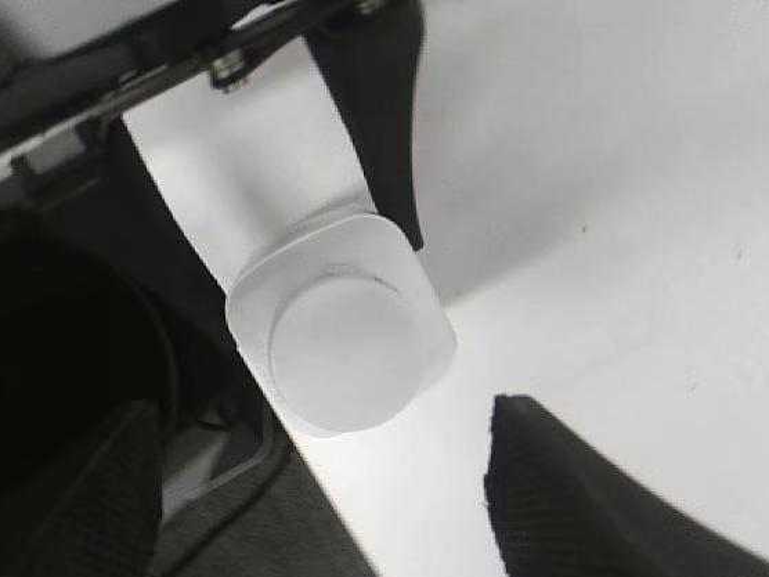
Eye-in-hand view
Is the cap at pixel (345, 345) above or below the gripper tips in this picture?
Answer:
above
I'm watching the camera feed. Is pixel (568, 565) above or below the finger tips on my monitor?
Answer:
below
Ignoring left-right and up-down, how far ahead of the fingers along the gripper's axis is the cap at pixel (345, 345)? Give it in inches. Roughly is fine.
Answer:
2 inches
